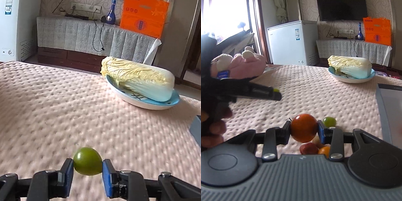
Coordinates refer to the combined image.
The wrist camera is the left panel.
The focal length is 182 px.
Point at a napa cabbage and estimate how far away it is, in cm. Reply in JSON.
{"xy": [137, 78], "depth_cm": 42.1}
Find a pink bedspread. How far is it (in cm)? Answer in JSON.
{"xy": [30, 114], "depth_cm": 32.8}
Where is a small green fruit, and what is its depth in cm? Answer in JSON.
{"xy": [87, 164], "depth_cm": 15.3}
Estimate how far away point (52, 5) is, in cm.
180.5
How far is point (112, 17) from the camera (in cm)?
167.7
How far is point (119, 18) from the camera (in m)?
1.737
